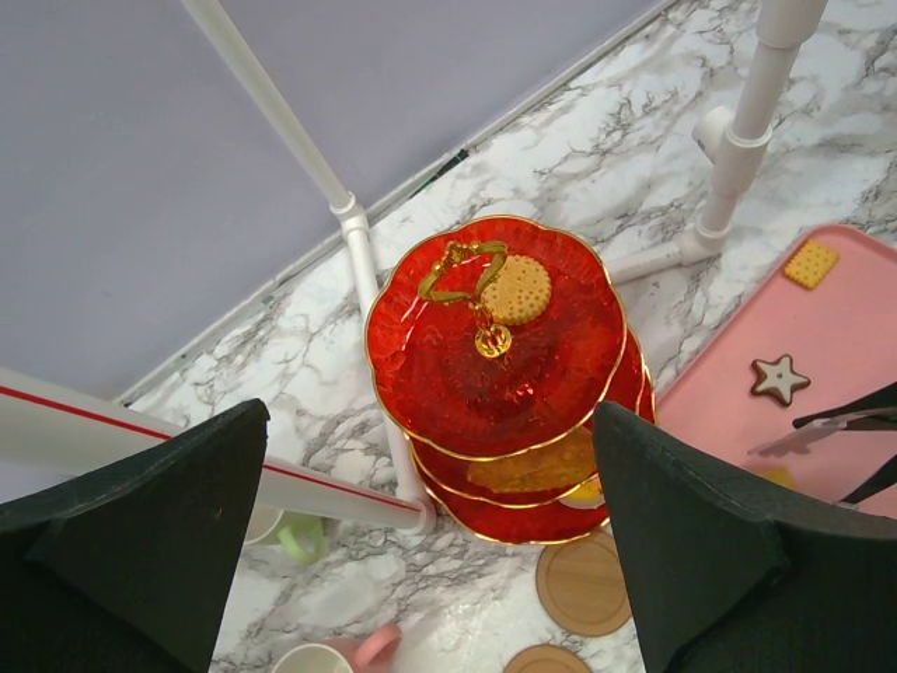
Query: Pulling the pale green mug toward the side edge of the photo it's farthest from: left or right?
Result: right
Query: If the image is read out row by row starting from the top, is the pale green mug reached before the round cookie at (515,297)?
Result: no
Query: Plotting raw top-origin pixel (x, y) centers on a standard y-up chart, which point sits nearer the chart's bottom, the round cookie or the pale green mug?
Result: the round cookie
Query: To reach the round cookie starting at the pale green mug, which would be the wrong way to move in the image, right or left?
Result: left
